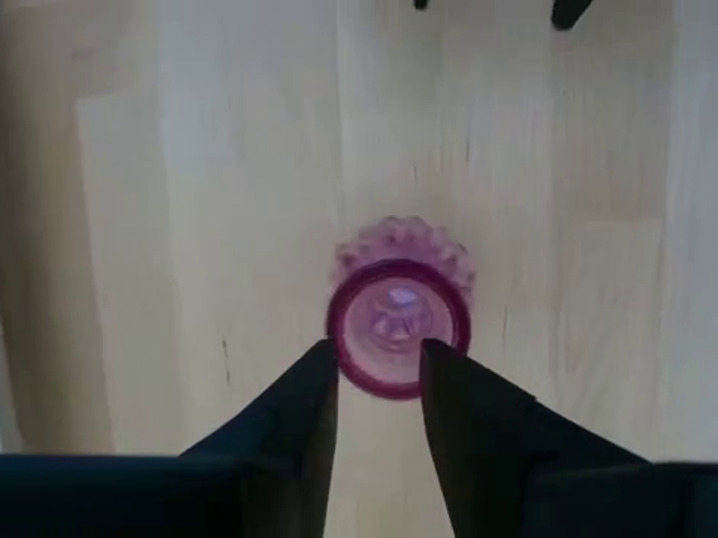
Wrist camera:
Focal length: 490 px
Operator: Which is further into the scene, the surface at (9, 487) or the surface at (516, 357)?
Robot: The surface at (516, 357)
Operator: The surface at (105, 79): less than 9.6 cm from camera?
Robot: Nope
Operator: Let me check the distance from the surface at (147, 39) to the surface at (14, 29). Give it in cm.
Robot: Roughly 7.6 cm
Operator: What's the distance from my viewpoint to the surface at (488, 172) in cm?
Robot: Roughly 22.1 cm
Operator: Find the depth of the surface at (14, 29). Give it in cm.
Robot: Roughly 24.1 cm
Operator: Tell me the distance between the camera and the surface at (536, 383). Give it in cm.
Robot: Roughly 23.1 cm
Operator: I'd like to know the distance between the surface at (488, 172) and the surface at (536, 383). Give it in cm.
Robot: Roughly 10.1 cm
Operator: Report the depth value at the surface at (147, 39). Give it in cm.
Robot: Roughly 23.3 cm
